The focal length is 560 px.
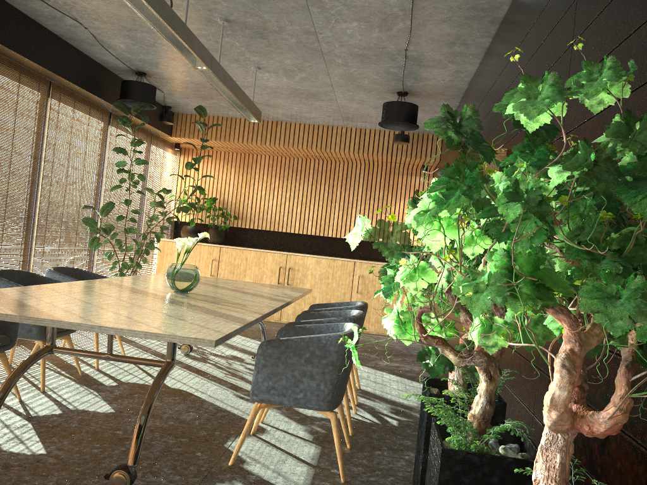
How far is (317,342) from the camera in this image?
3.54 metres

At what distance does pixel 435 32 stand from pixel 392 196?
5.50 meters

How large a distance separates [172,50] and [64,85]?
1526 millimetres

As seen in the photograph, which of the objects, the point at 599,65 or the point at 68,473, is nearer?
the point at 599,65

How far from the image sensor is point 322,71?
21.5ft

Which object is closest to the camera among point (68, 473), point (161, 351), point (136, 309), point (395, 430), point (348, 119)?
point (68, 473)

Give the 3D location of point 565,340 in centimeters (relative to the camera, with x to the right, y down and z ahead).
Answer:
(50, 20, 115)

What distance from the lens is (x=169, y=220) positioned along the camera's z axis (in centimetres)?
842

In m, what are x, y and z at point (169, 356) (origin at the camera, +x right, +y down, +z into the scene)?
(-0.99, 0.73, 3.59)

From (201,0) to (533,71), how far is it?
3.01 meters

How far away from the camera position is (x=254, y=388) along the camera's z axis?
3.58 m

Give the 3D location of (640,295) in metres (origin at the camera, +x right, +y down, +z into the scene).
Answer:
(0.53, 0.09, 0.93)

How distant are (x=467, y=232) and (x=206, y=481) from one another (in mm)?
2609

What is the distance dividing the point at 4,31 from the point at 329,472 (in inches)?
200

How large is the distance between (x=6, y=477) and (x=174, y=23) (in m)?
3.10

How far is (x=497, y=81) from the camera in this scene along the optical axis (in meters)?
4.58

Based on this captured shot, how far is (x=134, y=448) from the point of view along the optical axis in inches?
122

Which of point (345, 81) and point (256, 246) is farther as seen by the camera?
point (256, 246)

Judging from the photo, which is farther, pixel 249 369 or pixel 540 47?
pixel 249 369

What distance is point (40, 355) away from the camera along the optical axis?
3586mm

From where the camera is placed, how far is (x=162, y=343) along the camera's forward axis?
7.14 metres

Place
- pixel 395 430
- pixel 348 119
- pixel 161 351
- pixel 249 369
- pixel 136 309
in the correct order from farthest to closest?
pixel 348 119
pixel 161 351
pixel 249 369
pixel 395 430
pixel 136 309

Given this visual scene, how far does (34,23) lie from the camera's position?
19.3 feet
